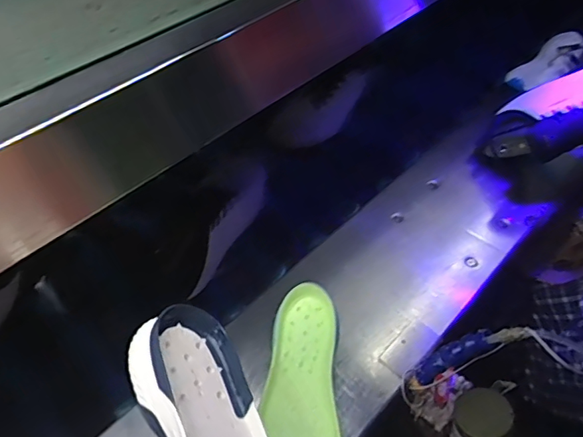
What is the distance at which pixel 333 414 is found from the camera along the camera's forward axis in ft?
2.01

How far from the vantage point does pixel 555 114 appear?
806 millimetres

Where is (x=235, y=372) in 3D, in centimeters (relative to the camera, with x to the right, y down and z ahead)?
(-5.5, 15.3, 50.6)

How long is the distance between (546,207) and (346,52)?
1.575ft

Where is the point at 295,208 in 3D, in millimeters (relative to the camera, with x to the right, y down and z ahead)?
(9, -18, 898)

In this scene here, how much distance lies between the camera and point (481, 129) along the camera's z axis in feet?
3.08

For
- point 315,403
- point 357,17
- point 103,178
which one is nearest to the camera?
point 315,403

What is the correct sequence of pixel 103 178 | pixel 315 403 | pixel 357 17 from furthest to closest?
1. pixel 357 17
2. pixel 103 178
3. pixel 315 403

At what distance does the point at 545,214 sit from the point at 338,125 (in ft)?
1.55

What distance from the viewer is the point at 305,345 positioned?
2.208 ft

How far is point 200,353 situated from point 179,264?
295 millimetres

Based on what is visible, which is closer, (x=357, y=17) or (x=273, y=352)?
(x=273, y=352)

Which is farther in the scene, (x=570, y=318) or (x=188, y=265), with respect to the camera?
(x=570, y=318)

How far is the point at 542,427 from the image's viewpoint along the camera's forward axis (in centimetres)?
118.4

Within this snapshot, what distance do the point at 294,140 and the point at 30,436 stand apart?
2.296 ft

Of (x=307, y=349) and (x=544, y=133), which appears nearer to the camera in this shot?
(x=307, y=349)

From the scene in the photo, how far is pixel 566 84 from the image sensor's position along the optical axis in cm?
79.6

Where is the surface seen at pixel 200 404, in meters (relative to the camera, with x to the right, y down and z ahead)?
(-0.082, 0.169, 0.467)

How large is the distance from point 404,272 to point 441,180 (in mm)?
232

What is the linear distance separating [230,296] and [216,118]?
0.31 metres

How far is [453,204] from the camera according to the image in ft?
2.90

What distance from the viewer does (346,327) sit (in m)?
0.72

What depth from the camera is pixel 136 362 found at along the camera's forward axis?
1.528 ft
